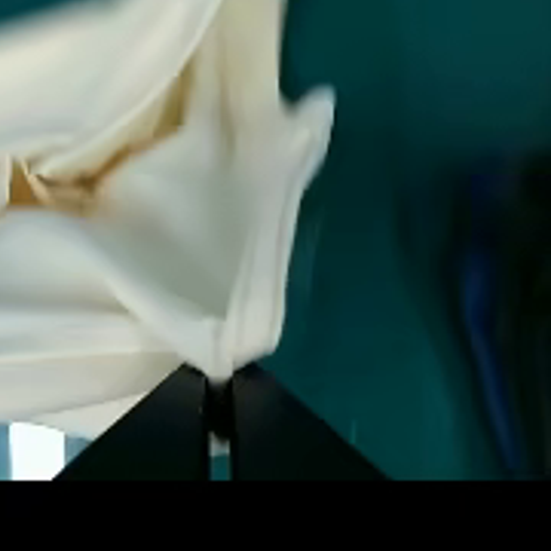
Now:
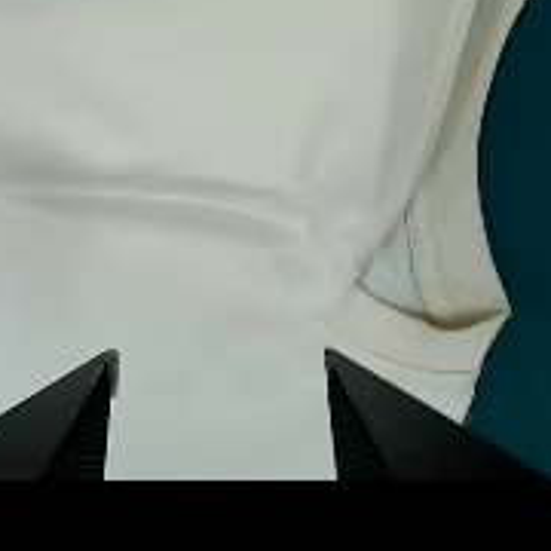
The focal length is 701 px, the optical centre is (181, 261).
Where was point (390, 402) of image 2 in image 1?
on the gripper
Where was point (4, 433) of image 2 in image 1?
on the gripper
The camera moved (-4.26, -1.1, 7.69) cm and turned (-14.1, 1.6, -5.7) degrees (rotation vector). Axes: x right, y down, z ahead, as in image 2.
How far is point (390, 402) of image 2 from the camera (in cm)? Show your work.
Same point in image 1: it moves with the camera, so can't triangulate
Depth by eye ≈ 13.4 cm
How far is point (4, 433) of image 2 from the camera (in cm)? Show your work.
Same point in image 1: it moves with the camera, so can't triangulate
Depth by eye ≈ 12.3 cm
